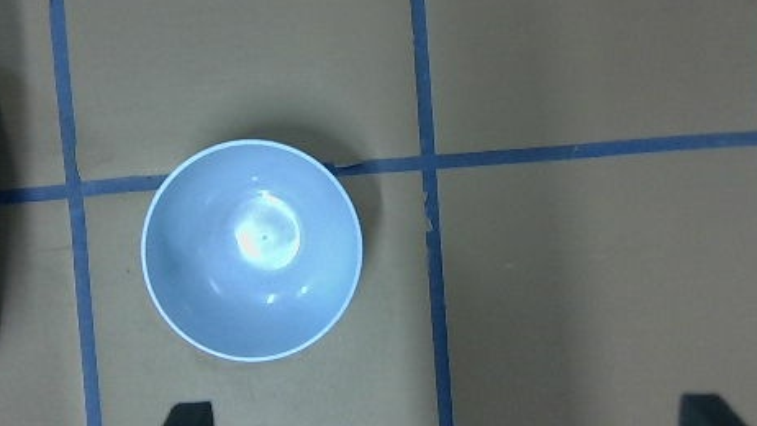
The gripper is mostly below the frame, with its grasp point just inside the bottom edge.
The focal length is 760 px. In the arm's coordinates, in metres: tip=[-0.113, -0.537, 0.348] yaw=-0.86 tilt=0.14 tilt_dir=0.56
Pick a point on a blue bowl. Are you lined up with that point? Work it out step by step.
Blue bowl: pixel (253, 246)
Going straight down, the gripper lands at: (395, 238)
Gap right in the picture ≈ -0.098 m
Gap up in the picture ≈ -0.003 m
Picture right, in the arm's axes = (cos(yaw), sin(yaw)) = (cos(-0.86), sin(-0.86)) = (0.652, -0.758)
Picture up, in the arm's axes = (-sin(yaw), cos(yaw)) = (0.758, 0.652)
Move = gap right × picture right + gap up × picture up = -0.098 × (0.652, -0.758) + (-0.003) × (0.758, 0.652) = (-0.066, 0.072) m
Target = tip + move = (-0.113, -0.537) + (-0.066, 0.072) = (-0.179, -0.465) m
Distance to move = √((-0.066)² + 0.072²) = 0.098 m
Lined up (within 0.02 m)? 0.098 ≥ 0.02, so no
